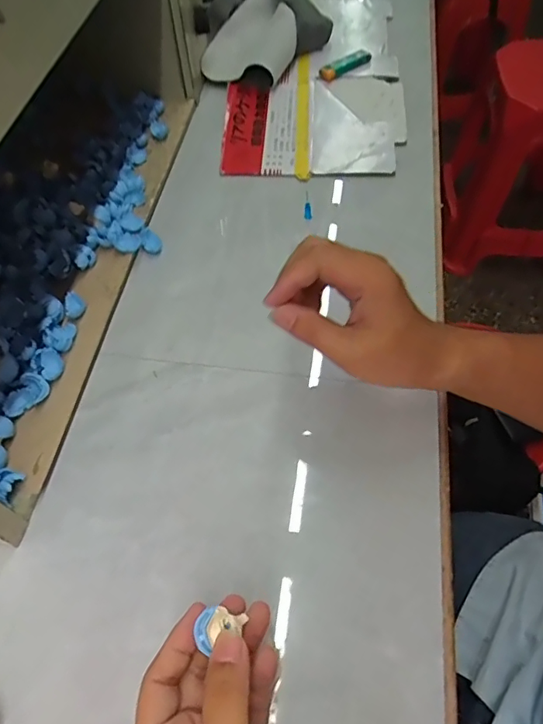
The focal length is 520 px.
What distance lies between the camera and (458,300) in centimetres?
139.0

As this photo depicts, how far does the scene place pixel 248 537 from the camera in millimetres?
397

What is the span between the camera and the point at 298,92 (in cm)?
67.5

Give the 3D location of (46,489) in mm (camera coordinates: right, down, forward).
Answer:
(-179, 101, 415)

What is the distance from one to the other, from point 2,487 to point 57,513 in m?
0.045

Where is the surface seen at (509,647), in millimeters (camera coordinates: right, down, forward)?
(217, 261, 477)

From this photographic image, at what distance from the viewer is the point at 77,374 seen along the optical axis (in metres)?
0.463

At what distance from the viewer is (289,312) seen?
1.164ft

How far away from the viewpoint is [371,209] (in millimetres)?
581

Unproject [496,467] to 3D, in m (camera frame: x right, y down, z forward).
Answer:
(0.289, 0.136, 0.673)

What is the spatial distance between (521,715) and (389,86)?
0.689 meters

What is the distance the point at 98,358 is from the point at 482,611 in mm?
438

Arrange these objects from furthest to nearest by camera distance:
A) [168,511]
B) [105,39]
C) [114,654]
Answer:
1. [105,39]
2. [168,511]
3. [114,654]

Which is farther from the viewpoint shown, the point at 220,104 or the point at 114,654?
the point at 220,104

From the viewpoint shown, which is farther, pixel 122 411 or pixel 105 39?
pixel 105 39

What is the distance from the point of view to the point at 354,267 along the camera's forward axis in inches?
13.10

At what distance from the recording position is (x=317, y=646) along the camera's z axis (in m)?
0.360

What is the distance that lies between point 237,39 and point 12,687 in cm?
74.6

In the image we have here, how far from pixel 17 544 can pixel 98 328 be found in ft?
0.642

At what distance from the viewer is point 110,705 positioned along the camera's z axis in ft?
1.115

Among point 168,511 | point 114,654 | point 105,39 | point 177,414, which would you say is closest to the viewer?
point 114,654

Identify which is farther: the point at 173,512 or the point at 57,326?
the point at 57,326

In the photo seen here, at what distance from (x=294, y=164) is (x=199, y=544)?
1.421 feet
